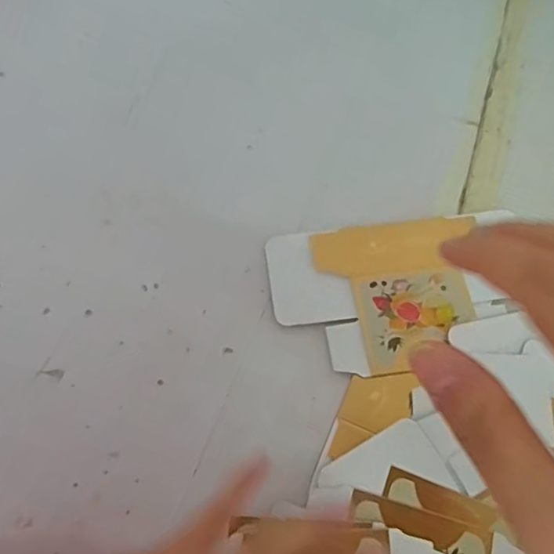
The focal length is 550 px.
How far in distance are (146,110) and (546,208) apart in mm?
328

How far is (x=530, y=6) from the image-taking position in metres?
0.509

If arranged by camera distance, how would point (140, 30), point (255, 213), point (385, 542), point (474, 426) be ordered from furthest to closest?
1. point (140, 30)
2. point (255, 213)
3. point (385, 542)
4. point (474, 426)

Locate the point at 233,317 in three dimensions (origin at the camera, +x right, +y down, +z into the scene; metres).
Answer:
(-0.029, 0.026, 0.378)

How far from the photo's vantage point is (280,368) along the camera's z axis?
363mm

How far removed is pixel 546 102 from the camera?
1.497ft

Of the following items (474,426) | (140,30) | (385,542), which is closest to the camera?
(474,426)

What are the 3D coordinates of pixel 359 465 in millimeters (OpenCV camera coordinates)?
(49, 109, 334)

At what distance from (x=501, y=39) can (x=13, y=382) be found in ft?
1.596

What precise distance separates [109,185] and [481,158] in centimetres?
29.2

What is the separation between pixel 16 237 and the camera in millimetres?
403

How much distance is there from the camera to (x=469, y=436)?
146mm

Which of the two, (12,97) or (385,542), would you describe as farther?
(12,97)

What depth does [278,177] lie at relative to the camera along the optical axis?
0.426 meters

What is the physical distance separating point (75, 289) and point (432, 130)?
0.303m

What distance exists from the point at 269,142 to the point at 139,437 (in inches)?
9.40

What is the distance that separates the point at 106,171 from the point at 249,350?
0.180 meters

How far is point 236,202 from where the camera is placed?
1.375 ft

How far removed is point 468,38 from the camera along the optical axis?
48.9 centimetres

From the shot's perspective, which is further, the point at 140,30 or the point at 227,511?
the point at 140,30

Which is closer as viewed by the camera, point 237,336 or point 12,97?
point 237,336

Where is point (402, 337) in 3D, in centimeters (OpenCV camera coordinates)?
(8.3, 3.8, 36.6)

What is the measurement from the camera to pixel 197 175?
16.86 inches
